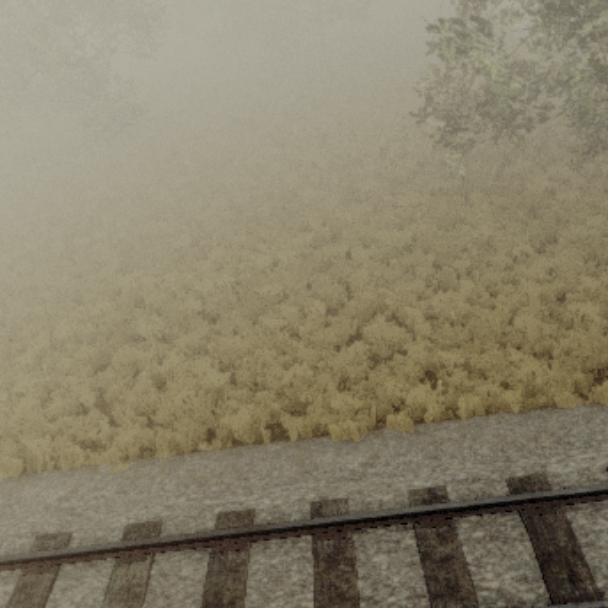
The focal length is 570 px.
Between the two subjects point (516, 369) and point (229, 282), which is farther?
point (229, 282)

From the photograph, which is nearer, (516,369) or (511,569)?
(511,569)

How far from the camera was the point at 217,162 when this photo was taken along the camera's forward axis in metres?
25.1

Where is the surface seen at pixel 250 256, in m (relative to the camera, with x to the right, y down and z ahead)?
(-1.49, -1.31, 16.41)

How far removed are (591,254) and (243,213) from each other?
10864mm

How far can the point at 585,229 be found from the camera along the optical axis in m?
14.2

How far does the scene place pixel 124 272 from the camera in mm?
17572

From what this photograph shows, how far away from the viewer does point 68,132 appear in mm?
34711

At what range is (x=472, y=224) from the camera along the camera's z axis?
15554 mm

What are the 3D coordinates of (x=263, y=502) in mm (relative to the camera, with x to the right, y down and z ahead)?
(-595, 2963, 8233)

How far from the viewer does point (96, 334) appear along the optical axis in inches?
556

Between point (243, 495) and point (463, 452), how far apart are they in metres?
3.44

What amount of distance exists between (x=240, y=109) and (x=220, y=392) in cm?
2472

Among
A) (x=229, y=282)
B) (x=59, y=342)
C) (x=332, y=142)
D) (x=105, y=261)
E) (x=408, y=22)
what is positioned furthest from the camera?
(x=408, y=22)

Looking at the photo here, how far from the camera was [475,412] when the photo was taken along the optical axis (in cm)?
957

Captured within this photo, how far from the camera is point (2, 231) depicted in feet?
69.8

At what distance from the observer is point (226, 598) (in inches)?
274

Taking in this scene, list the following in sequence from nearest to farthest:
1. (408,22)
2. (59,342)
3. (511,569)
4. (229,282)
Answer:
(511,569) → (59,342) → (229,282) → (408,22)

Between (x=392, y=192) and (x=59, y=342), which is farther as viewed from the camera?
(x=392, y=192)

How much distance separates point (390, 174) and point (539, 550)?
1460cm

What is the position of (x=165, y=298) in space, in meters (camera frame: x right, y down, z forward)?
(-3.50, -0.08, 14.63)
